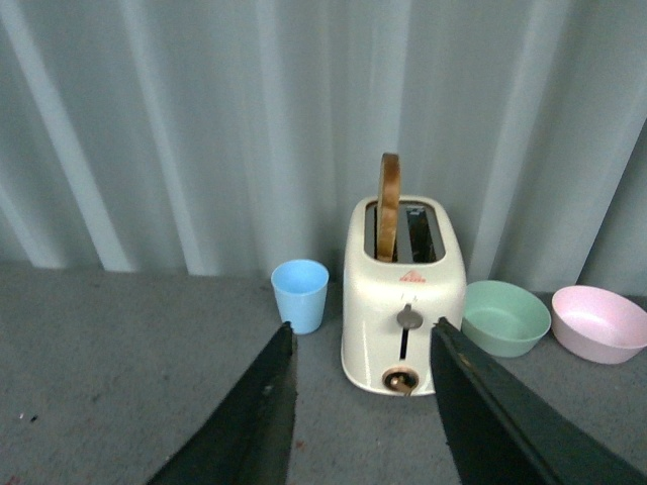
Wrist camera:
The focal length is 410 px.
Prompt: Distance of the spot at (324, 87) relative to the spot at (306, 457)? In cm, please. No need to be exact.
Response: About 44 cm, straight-line.

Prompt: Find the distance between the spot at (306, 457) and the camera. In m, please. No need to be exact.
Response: I'd estimate 0.41 m.

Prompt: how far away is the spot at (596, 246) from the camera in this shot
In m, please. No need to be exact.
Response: I'd estimate 0.60 m.

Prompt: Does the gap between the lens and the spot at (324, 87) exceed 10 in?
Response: Yes

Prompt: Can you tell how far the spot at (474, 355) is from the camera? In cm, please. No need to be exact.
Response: I'd estimate 8 cm.

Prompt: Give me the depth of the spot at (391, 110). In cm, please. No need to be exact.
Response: Somewhere near 51 cm.

